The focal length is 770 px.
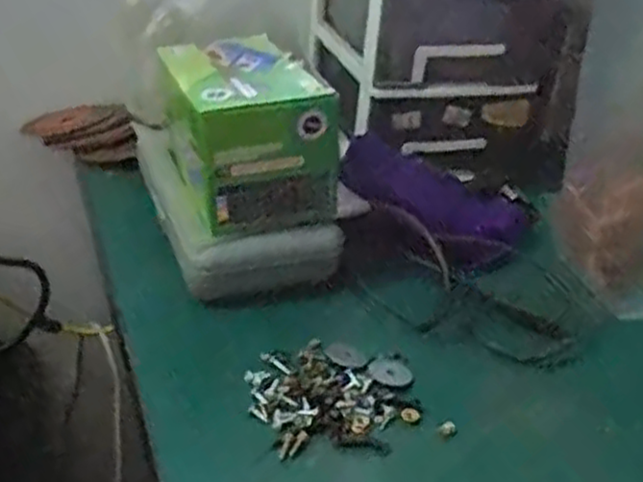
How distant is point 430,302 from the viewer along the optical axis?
1.893ft

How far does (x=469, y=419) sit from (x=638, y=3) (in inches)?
14.62

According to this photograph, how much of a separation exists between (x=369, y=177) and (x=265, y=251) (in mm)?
212

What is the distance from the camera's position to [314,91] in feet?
1.808

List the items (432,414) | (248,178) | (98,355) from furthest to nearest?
(98,355), (248,178), (432,414)

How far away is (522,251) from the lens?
0.645m

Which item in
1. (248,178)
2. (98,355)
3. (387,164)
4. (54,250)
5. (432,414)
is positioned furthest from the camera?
(54,250)

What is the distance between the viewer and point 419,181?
770 mm

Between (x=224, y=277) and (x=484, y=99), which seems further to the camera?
(x=484, y=99)

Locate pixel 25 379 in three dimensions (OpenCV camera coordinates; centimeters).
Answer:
(-35.4, 16.6, 90.3)

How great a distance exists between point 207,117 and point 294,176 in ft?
0.259

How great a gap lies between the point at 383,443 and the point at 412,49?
0.385 m

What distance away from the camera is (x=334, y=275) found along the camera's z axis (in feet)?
1.942

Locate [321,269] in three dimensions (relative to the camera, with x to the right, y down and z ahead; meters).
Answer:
(0.000, 0.022, 0.592)

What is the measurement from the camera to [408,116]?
29.53 inches

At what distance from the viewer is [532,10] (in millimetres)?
733

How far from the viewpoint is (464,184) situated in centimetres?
77.7

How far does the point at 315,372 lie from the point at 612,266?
0.282 meters

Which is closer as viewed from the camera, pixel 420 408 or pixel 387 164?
pixel 420 408

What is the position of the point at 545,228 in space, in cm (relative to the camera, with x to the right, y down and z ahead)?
(19.0, -1.0, 66.6)

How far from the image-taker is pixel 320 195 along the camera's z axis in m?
0.584

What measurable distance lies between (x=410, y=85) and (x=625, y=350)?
0.312 meters

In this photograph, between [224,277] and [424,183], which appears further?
[424,183]
